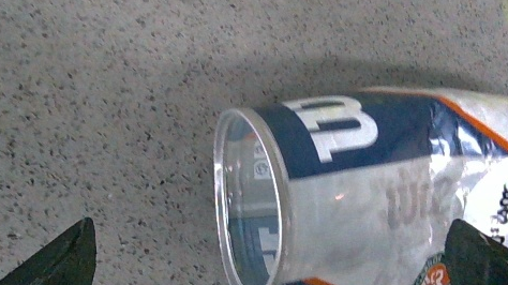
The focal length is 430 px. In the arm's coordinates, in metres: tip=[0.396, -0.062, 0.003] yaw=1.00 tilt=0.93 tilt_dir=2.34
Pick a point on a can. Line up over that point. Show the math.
Can: at (341, 190)
Spot straight below the gripper: (180, 271)
Error right in the image ~ 0.036 m
Error up in the image ~ 0.020 m
Image right, in the arm's axes = (cos(yaw), sin(yaw)) = (cos(1.00), sin(1.00)) = (0.540, 0.841)
Image up, in the arm's axes = (-sin(yaw), cos(yaw)) = (-0.841, 0.540)
Move = error right * image right + error up * image up = 0.036 * (0.540, 0.841) + 0.020 * (-0.841, 0.540) = (0.003, 0.041) m
New position = tip + move = (0.396, -0.062) + (0.003, 0.041) = (0.399, -0.021) m
Distance to move = sqrt(0.003**2 + 0.041**2) = 0.041 m
Lined up before moving (within 0.02 m)? 0.041 >= 0.02, so no
